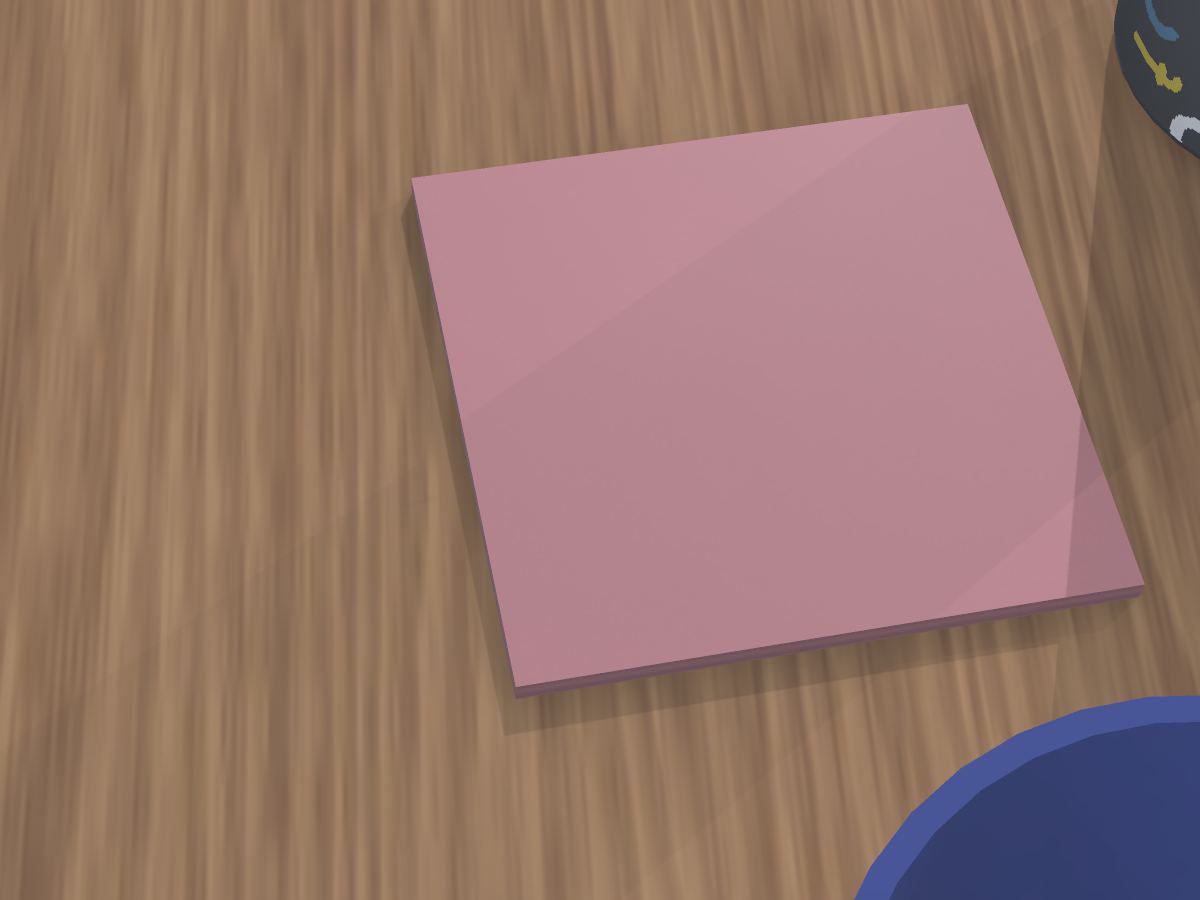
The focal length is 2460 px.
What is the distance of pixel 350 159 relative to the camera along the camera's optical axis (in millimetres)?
407

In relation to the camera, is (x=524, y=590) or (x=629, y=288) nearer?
(x=524, y=590)

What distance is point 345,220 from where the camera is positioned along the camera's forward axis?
0.400 meters

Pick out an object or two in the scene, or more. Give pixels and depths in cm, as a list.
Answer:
- tile [760,400]: 37.9 cm

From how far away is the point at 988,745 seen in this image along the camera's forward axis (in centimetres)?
35.2

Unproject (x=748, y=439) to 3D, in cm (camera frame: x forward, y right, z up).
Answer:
(37.5, 2.3, 0.2)

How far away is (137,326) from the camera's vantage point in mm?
387

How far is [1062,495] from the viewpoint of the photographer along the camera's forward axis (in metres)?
0.371

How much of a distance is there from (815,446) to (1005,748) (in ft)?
0.435

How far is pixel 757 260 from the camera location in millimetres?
394

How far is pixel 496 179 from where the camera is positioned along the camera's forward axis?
1.315 ft

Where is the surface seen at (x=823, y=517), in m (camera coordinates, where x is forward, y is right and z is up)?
(0.368, 0.033, -0.010)

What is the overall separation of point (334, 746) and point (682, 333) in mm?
87

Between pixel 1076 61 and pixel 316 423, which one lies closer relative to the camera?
pixel 316 423

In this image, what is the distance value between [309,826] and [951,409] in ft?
0.386

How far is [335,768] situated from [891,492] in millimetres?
93

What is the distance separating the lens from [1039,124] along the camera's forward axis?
416mm

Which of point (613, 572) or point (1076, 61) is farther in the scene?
point (1076, 61)
